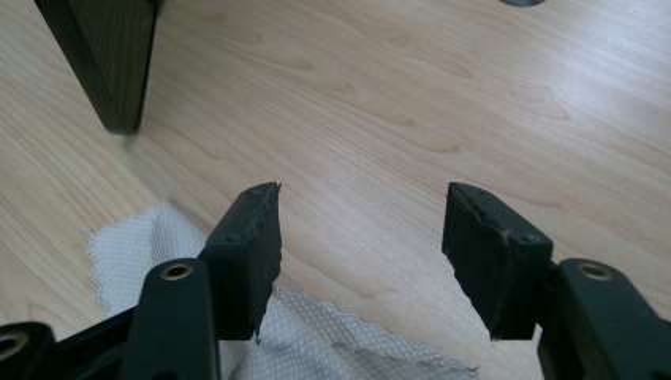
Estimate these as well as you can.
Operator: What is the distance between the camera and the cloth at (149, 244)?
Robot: 7.8 inches.
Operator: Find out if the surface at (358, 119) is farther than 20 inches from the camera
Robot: No.
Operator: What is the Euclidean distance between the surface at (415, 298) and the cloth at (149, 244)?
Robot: 6.0 inches.
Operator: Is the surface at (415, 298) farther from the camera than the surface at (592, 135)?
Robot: No.
